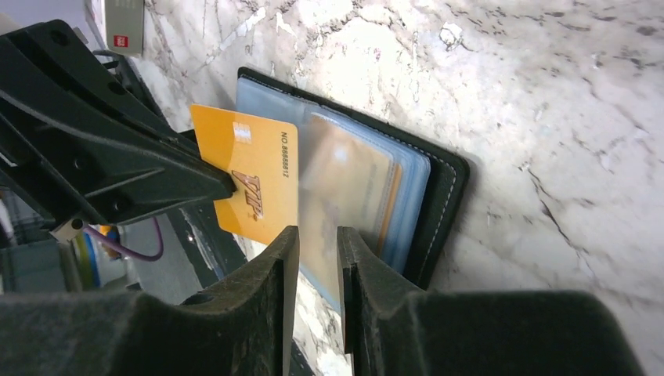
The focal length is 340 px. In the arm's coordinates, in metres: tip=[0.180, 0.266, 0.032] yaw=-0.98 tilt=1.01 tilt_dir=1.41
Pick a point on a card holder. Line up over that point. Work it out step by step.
Card holder: pixel (450, 168)
Where the gripper would land: (355, 220)
Error right in the image ≈ 0.051 m
Error up in the image ≈ 0.033 m
Image right, in the arm's axes = (cos(yaw), sin(yaw)) = (cos(-0.98), sin(-0.98)) = (0.557, -0.830)
Image up, in the arm's axes = (-sin(yaw), cos(yaw)) = (0.830, 0.557)
Move = error right × image right + error up × image up = 0.051 × (0.557, -0.830) + 0.033 × (0.830, 0.557) = (0.056, -0.024) m
New position = tip + move = (0.180, 0.266) + (0.056, -0.024) = (0.236, 0.242) m
Distance to move = √(0.056² + (-0.024)²) = 0.061 m
Lined up to begin with (within 0.02 m)? 0.061 ≥ 0.02, so no
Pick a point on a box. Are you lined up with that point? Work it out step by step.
Box: pixel (116, 15)
Where the gripper would land: (355, 220)
Error right in the image ≈ -0.302 m
Error up in the image ≈ 0.139 m
Image right, in the arm's axes = (cos(yaw), sin(yaw)) = (cos(-0.98), sin(-0.98)) = (0.557, -0.830)
Image up, in the arm's axes = (-sin(yaw), cos(yaw)) = (0.830, 0.557)
Move = error right × image right + error up × image up = -0.302 × (0.557, -0.830) + 0.139 × (0.830, 0.557) = (-0.053, 0.328) m
New position = tip + move = (0.180, 0.266) + (-0.053, 0.328) = (0.127, 0.594) m
Distance to move = √((-0.053)² + 0.328²) = 0.332 m
Lined up (within 0.02 m)? 0.332 ≥ 0.02, so no
